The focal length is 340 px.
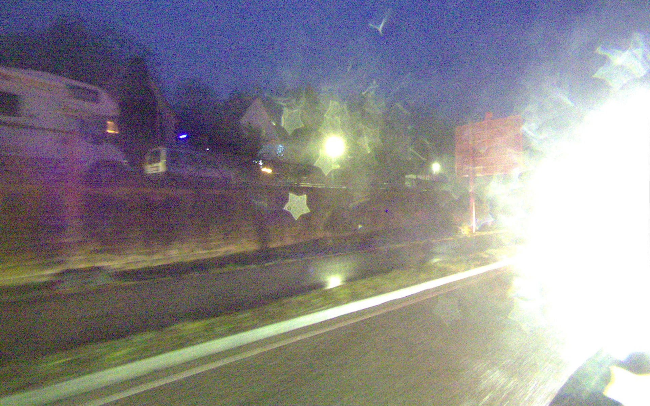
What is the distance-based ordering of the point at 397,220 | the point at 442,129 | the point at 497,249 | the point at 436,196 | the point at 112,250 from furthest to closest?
the point at 442,129 > the point at 436,196 > the point at 397,220 > the point at 497,249 > the point at 112,250

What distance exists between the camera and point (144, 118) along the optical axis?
3021 cm

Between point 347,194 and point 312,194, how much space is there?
3.54 metres

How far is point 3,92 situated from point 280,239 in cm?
895

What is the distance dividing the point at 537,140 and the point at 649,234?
2083 inches

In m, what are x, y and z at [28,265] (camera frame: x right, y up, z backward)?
(-5.79, -1.27, -6.65)

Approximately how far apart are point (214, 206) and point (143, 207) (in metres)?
2.26

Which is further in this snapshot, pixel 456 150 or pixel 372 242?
pixel 456 150

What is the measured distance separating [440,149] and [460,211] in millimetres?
41527

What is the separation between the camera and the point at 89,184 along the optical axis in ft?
25.3

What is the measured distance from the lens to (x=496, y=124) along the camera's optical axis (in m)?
15.8

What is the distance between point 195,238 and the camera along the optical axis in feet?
32.6

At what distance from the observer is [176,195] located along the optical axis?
965cm

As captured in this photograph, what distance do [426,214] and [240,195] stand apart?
22.1m

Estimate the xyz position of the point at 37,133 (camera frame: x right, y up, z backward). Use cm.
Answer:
(-737, 165, -873)

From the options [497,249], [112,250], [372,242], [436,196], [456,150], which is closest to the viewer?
[112,250]

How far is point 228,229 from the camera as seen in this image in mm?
11069

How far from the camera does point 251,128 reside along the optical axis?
34.3 meters

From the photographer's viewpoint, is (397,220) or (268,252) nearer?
(268,252)

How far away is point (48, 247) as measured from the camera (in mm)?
6955

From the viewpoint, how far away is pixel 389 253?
9080 millimetres

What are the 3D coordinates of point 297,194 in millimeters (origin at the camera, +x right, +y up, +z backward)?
(-1005, 211, -14632)

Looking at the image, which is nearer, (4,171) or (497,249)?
(4,171)
